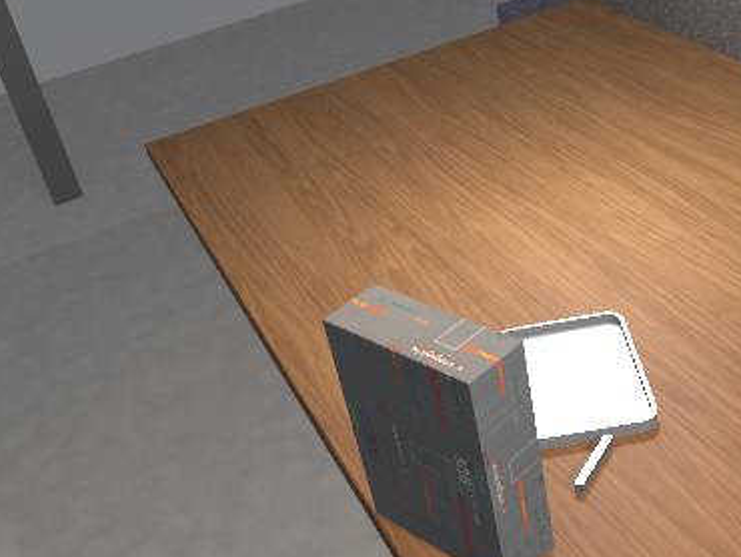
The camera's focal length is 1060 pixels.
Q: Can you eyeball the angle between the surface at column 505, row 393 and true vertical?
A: ~0 degrees
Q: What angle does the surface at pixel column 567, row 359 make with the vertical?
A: ~90 degrees
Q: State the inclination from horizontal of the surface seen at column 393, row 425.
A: ~90 degrees
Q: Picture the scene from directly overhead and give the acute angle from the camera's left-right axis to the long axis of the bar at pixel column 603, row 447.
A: ~57 degrees
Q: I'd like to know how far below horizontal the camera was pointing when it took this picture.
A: ~30 degrees
